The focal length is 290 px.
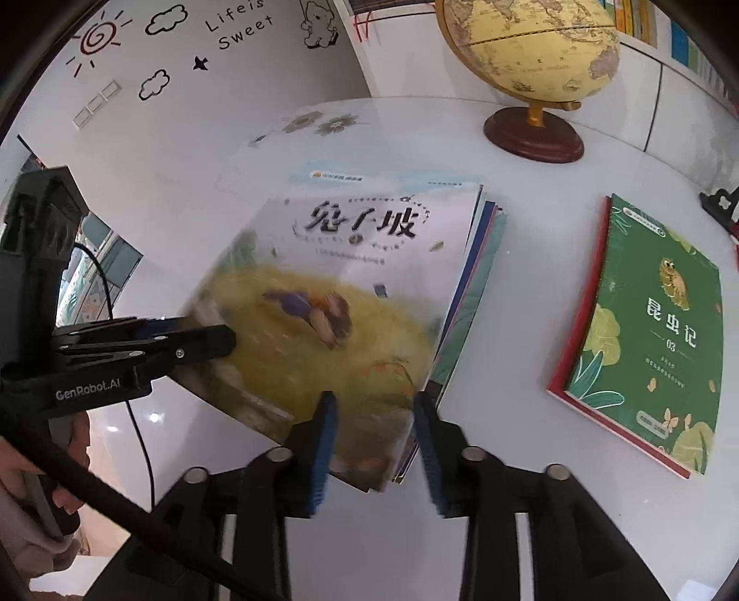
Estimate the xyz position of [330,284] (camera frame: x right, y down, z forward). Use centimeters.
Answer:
(-2.7, -2.7, 18.0)

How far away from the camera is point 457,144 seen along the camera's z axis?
0.289 meters

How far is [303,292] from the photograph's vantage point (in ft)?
0.586

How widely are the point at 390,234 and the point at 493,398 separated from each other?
0.131 metres

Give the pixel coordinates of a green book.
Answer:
(647, 333)

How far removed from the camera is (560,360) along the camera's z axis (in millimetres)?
162

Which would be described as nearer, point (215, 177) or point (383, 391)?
point (383, 391)

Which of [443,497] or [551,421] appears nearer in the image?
[443,497]

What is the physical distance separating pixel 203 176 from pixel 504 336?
59.57 inches

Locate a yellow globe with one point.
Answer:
(536, 46)

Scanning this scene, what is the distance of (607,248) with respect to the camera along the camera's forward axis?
0.173 meters

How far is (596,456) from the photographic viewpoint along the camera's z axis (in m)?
0.131

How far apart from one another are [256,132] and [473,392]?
27.20 inches

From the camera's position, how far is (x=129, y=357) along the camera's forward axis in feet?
0.283

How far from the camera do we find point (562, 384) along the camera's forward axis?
0.154 m

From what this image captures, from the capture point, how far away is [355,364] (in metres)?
0.155

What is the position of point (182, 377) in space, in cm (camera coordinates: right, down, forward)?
(-12.4, 3.3, 15.3)

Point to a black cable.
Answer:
(142, 444)

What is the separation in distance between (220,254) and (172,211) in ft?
3.773

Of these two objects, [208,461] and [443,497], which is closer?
[443,497]
